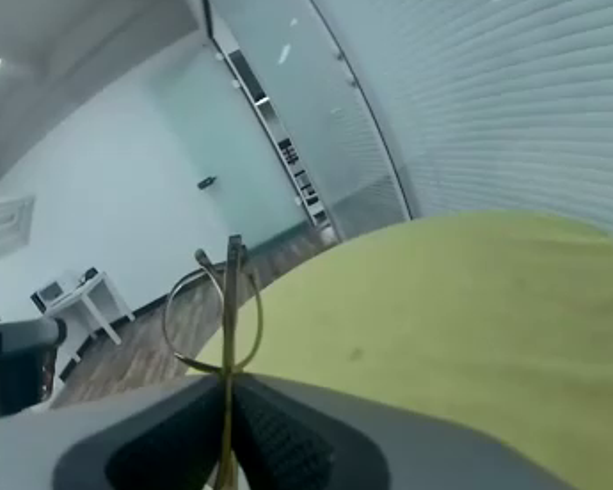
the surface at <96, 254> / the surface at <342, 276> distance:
119.8 in
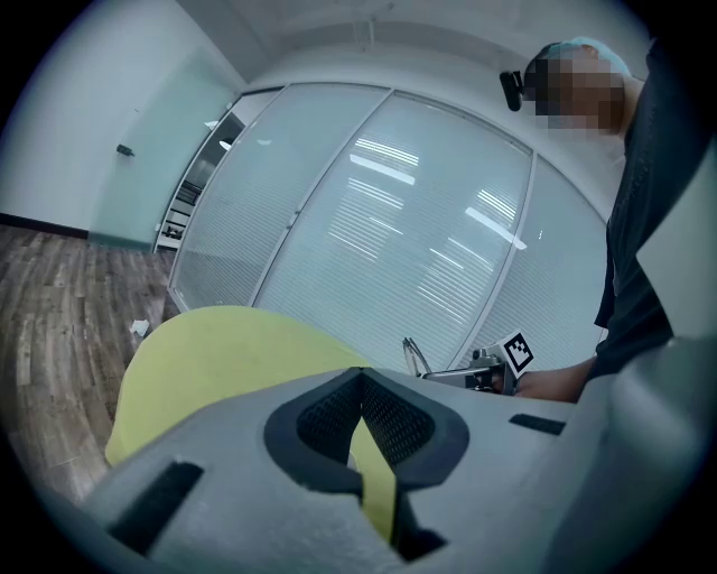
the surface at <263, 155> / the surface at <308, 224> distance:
29.0 in
